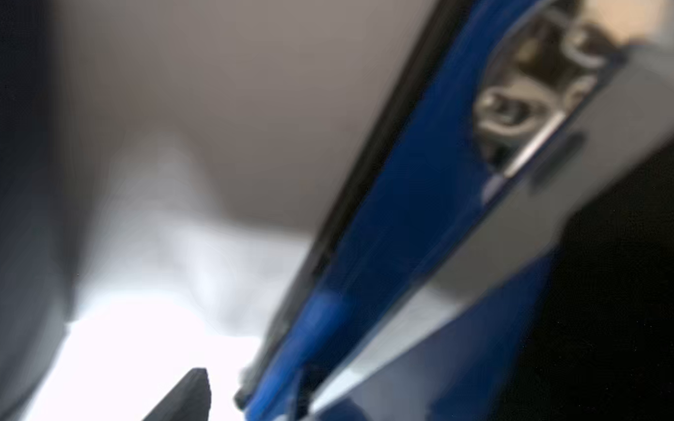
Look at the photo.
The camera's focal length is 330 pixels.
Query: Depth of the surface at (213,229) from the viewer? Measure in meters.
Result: I'd estimate 0.075 meters.
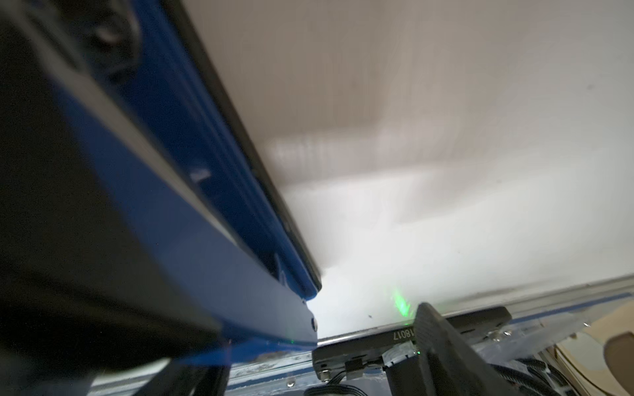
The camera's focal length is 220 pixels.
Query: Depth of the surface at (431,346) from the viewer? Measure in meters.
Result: I'd estimate 0.084 meters.
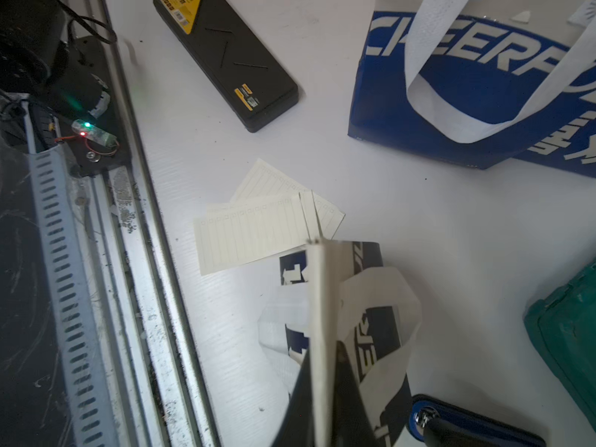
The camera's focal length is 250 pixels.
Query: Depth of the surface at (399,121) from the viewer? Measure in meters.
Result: I'd estimate 0.278 meters.
